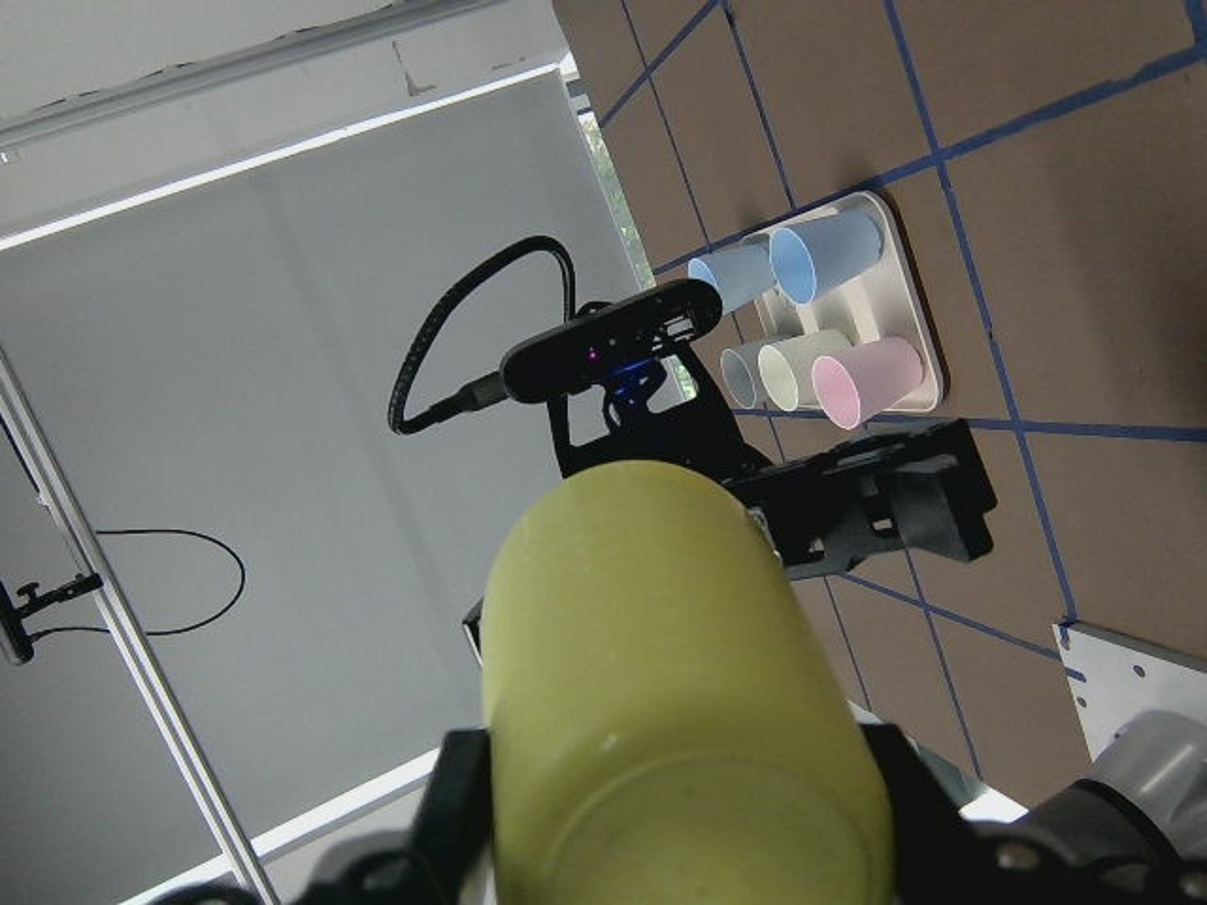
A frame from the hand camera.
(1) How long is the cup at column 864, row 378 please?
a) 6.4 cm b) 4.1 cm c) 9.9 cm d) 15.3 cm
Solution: c
